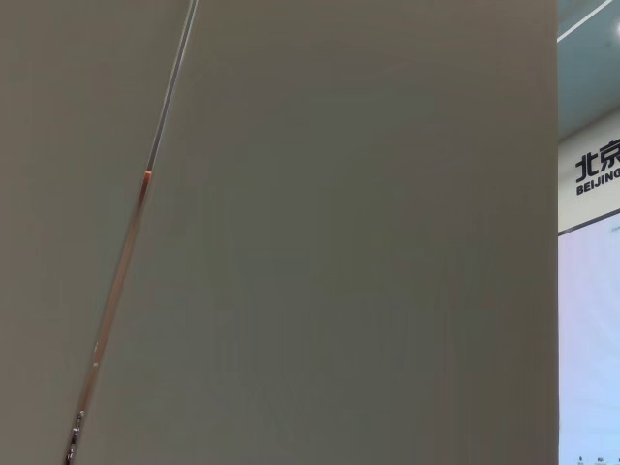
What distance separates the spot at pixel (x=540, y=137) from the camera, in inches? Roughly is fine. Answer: approximately 25 inches
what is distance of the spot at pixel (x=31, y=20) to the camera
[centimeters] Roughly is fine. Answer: approximately 43 centimeters
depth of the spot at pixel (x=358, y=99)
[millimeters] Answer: approximately 539 millimeters
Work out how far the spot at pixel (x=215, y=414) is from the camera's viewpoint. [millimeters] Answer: approximately 415 millimeters
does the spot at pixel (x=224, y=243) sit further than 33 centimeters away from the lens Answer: yes
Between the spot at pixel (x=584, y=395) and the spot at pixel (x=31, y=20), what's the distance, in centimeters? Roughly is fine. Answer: approximately 572 centimeters
